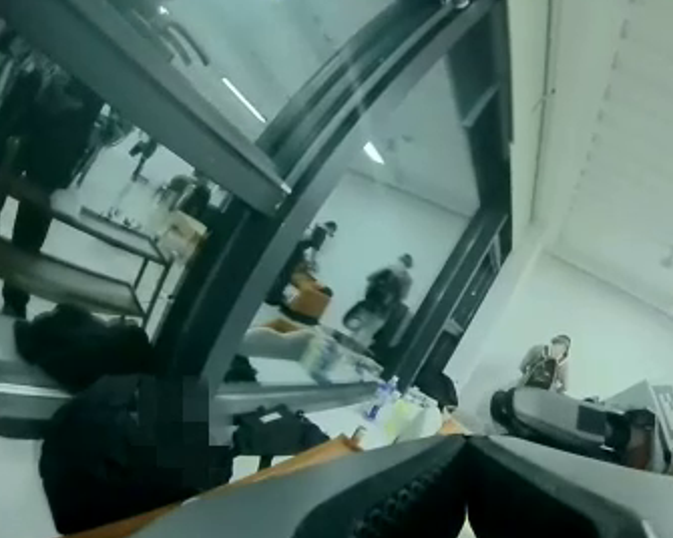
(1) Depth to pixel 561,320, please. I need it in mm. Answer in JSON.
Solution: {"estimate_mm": 3059}
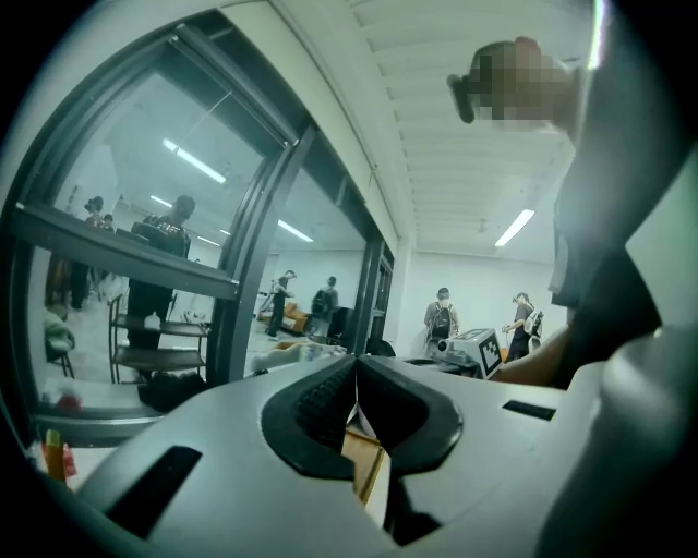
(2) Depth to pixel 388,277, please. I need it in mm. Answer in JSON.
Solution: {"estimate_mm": 3053}
